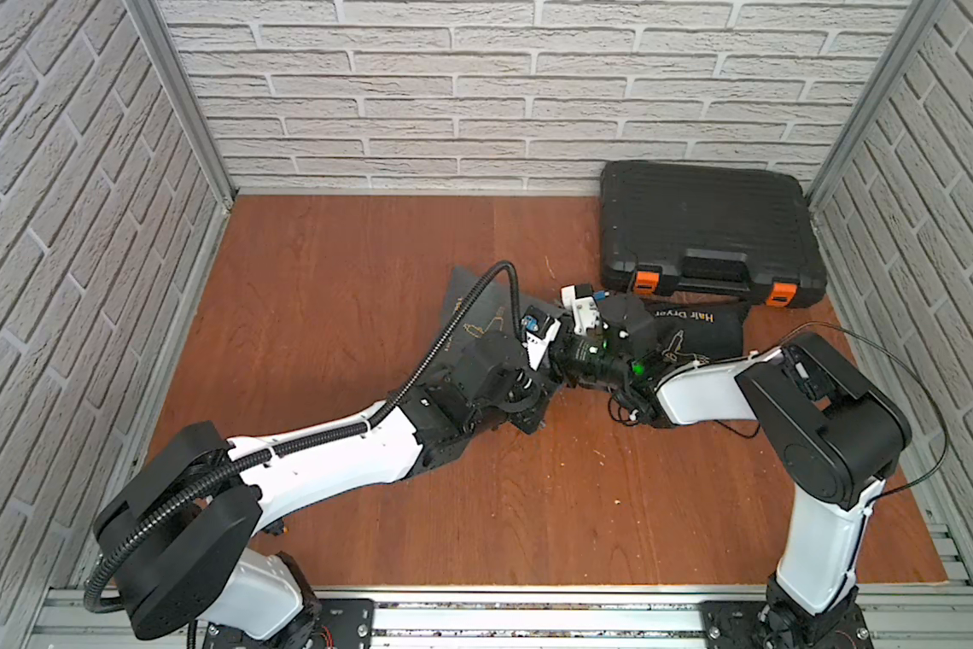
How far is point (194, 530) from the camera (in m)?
0.428
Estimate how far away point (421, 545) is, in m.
0.825
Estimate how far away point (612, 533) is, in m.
0.832
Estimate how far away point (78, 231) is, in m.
0.816
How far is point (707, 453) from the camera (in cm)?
90.6
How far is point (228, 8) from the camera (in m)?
0.968
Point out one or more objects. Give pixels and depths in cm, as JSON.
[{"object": "black plastic tool case", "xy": [757, 220], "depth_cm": 112.5}]
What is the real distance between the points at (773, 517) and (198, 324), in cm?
92.6
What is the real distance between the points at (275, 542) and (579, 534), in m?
0.408
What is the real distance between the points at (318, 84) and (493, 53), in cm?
31.1
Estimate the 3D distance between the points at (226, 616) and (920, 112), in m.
1.146
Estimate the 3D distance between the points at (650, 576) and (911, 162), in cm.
75.6
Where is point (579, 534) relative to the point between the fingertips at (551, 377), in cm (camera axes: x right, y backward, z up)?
3.6, 0.5, -21.0
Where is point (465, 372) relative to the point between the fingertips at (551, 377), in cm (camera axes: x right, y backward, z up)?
-10.8, 20.1, 4.5
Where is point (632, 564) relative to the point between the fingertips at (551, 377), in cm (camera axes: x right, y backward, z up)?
10.2, 2.9, -23.8
